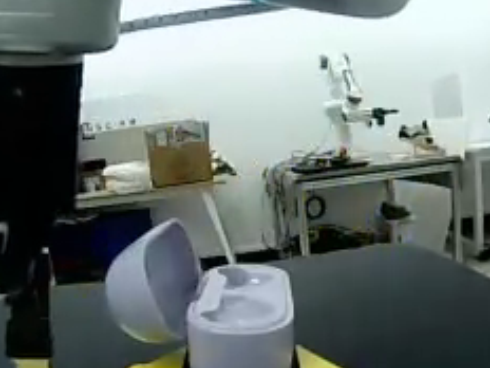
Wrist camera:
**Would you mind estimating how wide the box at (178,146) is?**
That'd be about 343 millimeters.

